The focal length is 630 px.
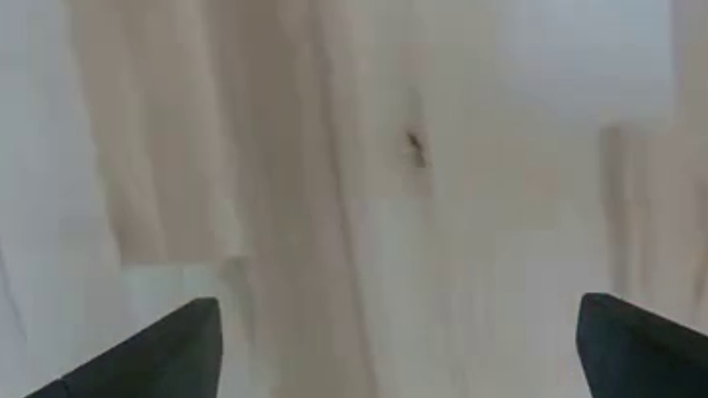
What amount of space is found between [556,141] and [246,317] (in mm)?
111

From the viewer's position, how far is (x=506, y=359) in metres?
0.20

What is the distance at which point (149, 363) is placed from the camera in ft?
0.25

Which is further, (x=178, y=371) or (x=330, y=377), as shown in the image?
(x=330, y=377)

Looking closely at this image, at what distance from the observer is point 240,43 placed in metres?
0.19

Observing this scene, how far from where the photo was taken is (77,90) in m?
0.20

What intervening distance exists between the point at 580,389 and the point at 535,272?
0.135ft

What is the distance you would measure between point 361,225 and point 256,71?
5.6 cm

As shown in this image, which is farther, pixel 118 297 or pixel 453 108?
pixel 118 297

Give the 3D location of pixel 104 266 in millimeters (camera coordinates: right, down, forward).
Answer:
(-84, 23, 210)

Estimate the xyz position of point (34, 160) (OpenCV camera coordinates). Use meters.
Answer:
(-0.105, -0.012, 0.205)

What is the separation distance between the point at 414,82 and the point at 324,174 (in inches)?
1.50

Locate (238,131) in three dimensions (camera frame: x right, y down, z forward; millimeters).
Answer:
(-35, -20, 194)

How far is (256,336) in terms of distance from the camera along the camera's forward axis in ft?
0.69

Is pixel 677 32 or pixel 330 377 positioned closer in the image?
pixel 677 32

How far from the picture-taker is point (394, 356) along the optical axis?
0.20m

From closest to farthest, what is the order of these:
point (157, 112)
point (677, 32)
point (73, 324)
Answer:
1. point (677, 32)
2. point (157, 112)
3. point (73, 324)

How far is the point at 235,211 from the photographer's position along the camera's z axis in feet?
0.66

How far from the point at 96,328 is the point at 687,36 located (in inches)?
8.02

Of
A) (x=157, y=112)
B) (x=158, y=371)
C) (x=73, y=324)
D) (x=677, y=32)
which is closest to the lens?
(x=158, y=371)

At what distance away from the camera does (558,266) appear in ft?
0.63

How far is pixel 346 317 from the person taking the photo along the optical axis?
20.3 cm

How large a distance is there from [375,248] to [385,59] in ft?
0.19
